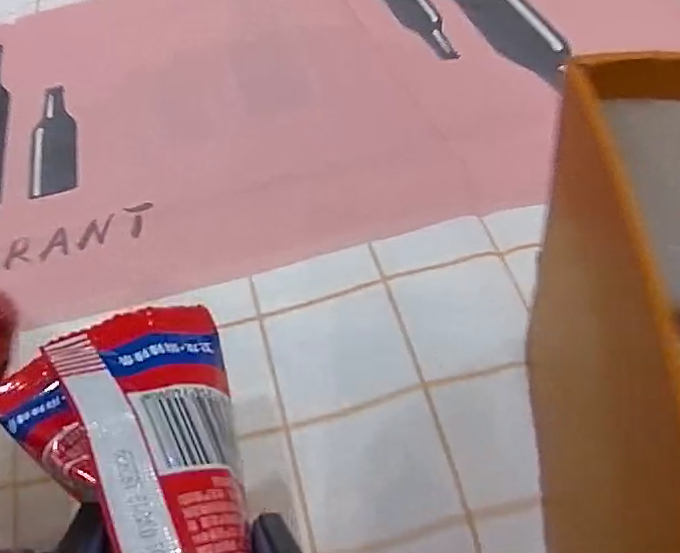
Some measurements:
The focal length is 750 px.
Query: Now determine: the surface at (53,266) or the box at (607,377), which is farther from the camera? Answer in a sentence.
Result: The surface at (53,266) is farther.
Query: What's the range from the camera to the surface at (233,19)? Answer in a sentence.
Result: Its depth is about 42 cm.
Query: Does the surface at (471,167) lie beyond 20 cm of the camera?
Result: Yes.
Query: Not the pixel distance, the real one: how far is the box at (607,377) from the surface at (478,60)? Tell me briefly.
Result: approx 26 cm
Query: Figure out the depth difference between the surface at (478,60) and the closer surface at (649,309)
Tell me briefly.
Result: Roughly 25 cm.
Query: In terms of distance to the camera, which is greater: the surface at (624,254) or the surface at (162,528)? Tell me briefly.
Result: the surface at (624,254)
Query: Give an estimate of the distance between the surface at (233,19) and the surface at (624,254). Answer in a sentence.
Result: They're about 34 cm apart.
